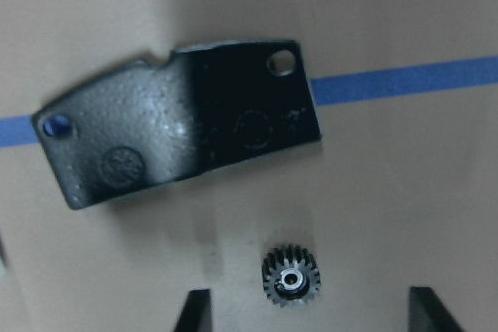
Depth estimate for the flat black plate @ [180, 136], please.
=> Somewhere near 163 millimeters.
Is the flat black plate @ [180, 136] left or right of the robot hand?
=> Left, as far as I can tell.
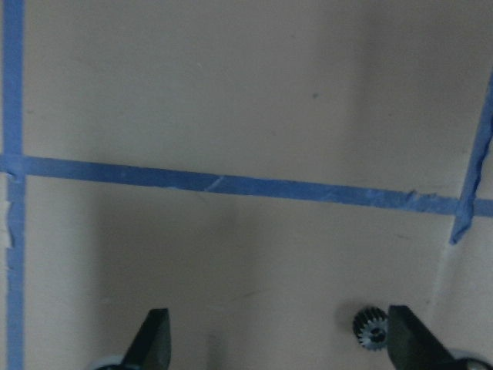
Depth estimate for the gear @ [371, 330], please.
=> Somewhere near 201 millimeters.
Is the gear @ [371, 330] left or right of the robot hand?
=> Right, as far as I can tell.
